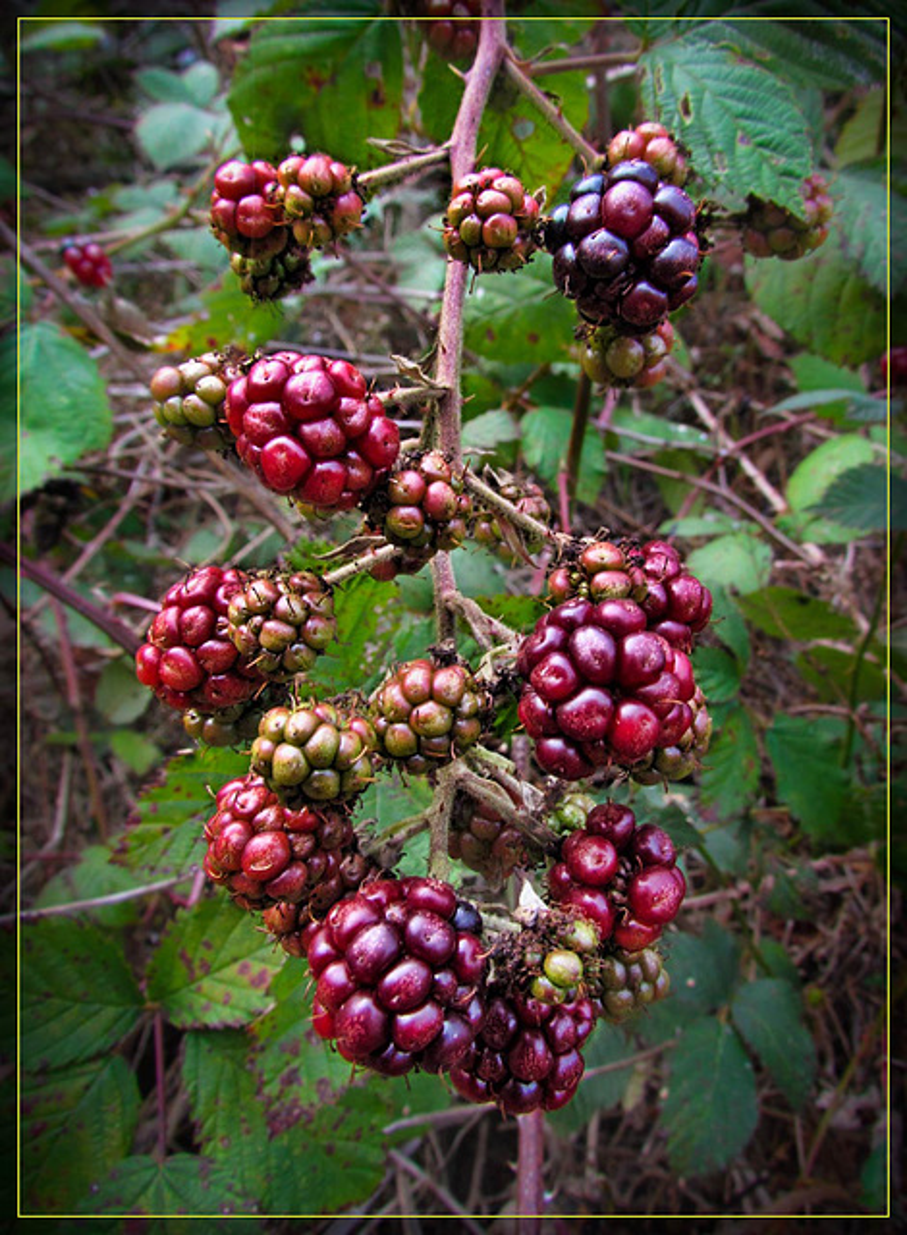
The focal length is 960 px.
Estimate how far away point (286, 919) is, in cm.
9.8
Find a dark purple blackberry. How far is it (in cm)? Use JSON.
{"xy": [626, 247], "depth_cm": 10.2}
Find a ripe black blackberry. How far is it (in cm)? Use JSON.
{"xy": [400, 975], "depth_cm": 8.5}
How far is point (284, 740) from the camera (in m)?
0.092
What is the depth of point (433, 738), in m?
0.095
